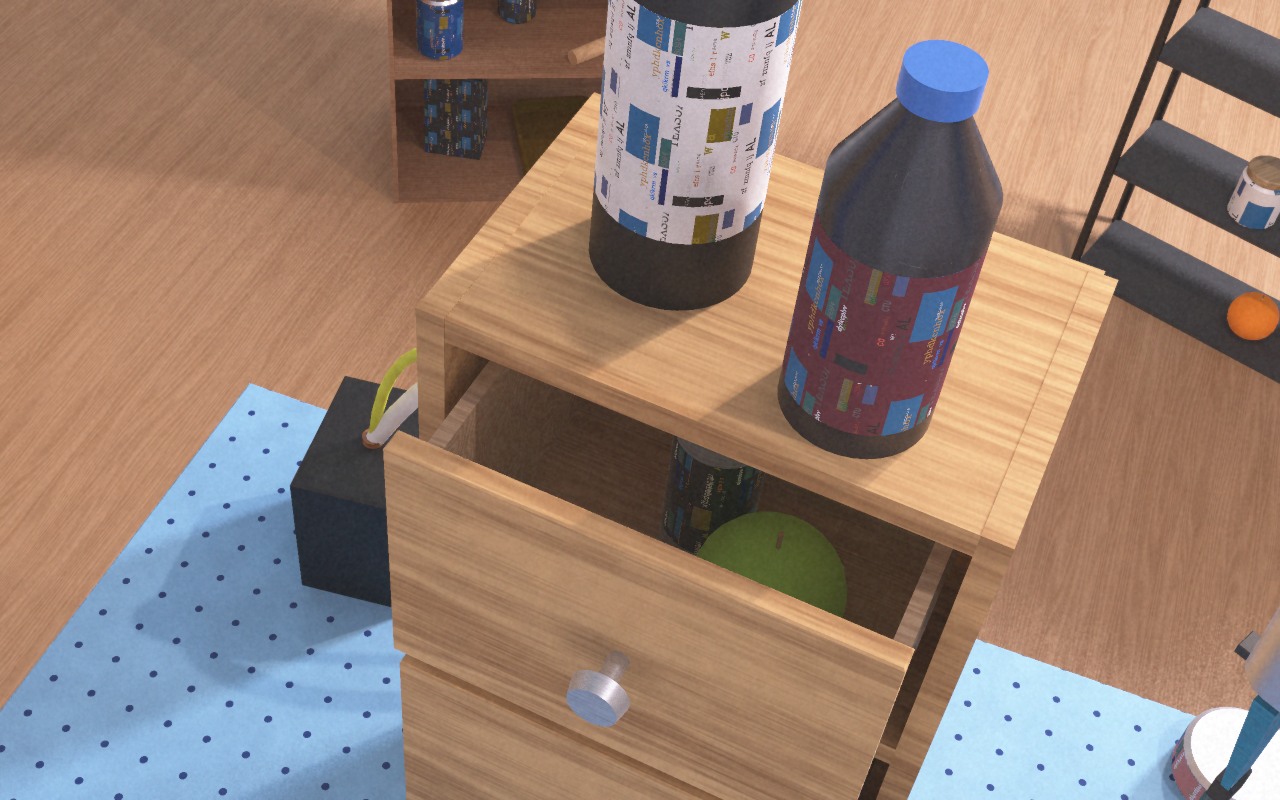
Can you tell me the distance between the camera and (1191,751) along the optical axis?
115.2 cm

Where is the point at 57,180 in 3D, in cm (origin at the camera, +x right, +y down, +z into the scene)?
(-97.6, -36.8, 269.6)

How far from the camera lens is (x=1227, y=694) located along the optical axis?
2203mm

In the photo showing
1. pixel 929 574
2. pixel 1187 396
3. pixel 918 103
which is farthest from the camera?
pixel 1187 396

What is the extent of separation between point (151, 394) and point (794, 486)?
5.727ft

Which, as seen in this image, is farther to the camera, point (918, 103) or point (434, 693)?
point (434, 693)

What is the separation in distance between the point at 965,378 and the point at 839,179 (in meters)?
0.15

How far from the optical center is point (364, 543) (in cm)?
116.3

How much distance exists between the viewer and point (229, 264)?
259.7 centimetres

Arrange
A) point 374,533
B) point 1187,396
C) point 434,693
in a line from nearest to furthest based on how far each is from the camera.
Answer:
point 434,693 < point 374,533 < point 1187,396

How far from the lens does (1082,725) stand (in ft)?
3.94

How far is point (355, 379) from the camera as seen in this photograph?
1203 mm

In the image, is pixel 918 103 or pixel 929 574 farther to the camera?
pixel 929 574

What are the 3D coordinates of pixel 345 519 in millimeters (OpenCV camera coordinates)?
(-210, 85, 1147)

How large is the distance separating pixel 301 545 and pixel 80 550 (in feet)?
3.76

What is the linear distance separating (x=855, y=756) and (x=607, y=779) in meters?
0.16

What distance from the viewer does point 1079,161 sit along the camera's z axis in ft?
9.72

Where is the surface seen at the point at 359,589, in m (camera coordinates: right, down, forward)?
(-0.211, 0.142, 1.209)

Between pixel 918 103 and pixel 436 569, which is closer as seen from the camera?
pixel 918 103

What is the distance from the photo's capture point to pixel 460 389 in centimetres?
75.2

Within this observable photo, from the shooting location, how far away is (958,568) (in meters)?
0.84

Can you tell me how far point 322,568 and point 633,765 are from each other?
492mm

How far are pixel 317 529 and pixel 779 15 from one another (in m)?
0.67
